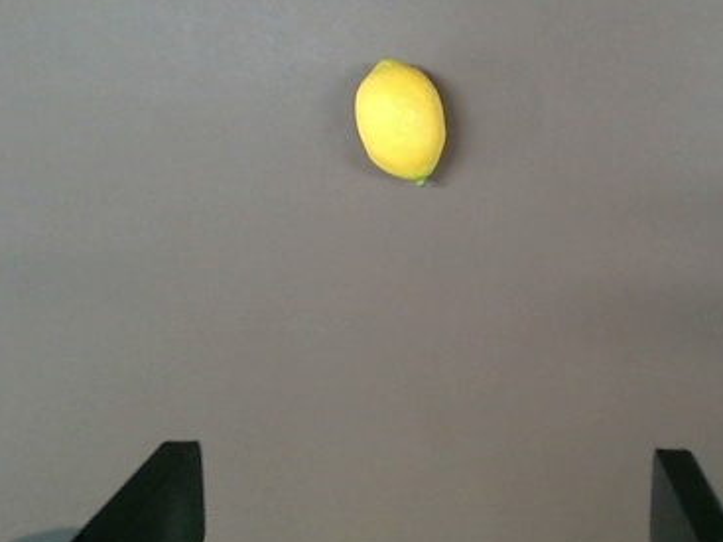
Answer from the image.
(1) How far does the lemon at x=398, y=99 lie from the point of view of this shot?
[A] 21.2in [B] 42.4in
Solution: A
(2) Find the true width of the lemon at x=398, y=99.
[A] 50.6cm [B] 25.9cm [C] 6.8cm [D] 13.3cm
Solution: C
